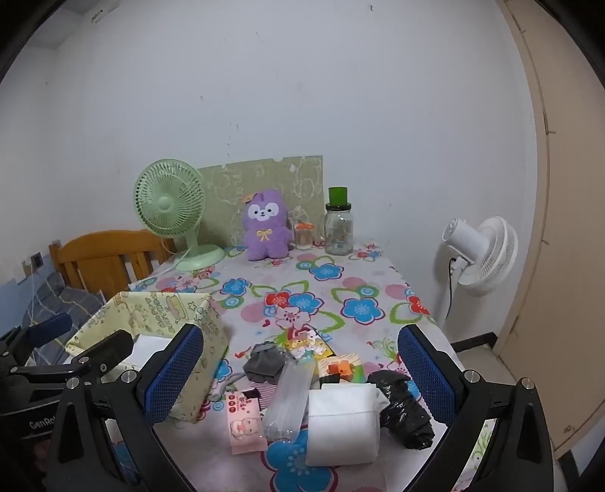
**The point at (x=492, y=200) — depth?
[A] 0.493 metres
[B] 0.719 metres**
[B]

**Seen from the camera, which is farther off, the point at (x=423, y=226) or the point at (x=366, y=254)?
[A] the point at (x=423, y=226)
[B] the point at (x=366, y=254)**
[A]

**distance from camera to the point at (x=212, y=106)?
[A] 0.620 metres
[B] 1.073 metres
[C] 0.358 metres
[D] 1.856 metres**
[A]

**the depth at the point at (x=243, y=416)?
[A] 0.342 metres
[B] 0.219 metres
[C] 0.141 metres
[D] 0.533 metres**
[B]

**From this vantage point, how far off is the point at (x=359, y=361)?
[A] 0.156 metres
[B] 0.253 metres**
[B]

